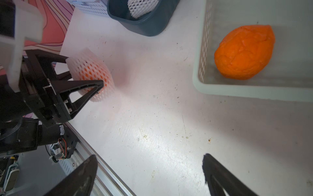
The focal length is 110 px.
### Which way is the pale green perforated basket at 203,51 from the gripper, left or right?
Right

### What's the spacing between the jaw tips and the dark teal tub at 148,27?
Roughly 24.1cm

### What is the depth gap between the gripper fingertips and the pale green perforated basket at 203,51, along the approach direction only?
Roughly 10.7cm

